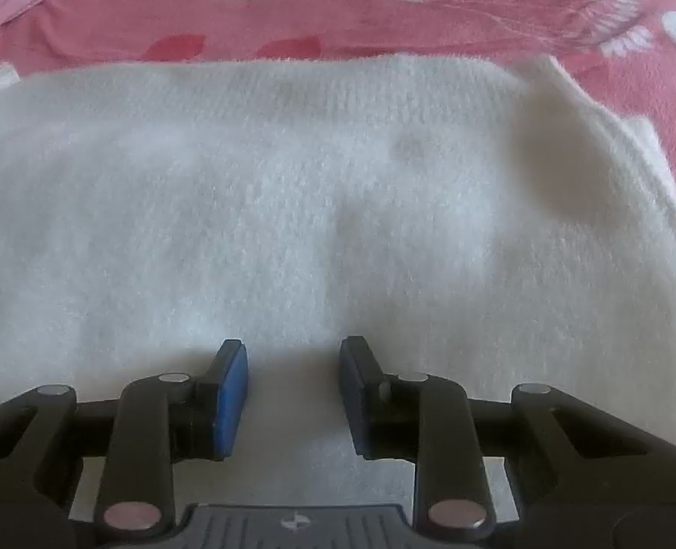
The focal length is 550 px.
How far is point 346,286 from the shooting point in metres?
0.176

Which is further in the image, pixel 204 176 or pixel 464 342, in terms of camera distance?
pixel 204 176

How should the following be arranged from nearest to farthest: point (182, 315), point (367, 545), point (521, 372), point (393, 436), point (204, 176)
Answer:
point (367, 545) < point (393, 436) < point (521, 372) < point (182, 315) < point (204, 176)

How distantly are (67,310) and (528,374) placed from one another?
150mm

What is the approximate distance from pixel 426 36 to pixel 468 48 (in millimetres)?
34

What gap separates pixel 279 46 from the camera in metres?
0.355

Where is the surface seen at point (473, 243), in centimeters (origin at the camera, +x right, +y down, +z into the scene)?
(4.5, -1.0, 18.3)

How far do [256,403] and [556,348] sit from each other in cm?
8.6

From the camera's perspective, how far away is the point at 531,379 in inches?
5.83

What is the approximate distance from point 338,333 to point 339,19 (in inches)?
11.48

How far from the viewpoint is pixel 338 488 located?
126 mm

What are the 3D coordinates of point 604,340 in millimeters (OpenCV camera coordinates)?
(77, 21, 148)

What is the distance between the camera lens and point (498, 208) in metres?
0.194

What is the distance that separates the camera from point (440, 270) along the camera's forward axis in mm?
177

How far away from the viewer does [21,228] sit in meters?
0.203

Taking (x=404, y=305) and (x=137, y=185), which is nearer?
(x=404, y=305)

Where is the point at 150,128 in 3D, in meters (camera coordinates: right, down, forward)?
(-0.089, -0.069, 0.248)

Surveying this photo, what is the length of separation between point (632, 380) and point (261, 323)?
0.111 m

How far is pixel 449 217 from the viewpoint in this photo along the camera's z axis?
0.629 feet

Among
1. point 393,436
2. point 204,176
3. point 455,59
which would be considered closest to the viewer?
point 393,436

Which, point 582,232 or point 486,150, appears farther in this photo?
point 486,150

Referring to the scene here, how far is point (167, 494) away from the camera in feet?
0.204

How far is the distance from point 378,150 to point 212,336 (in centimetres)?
10.5
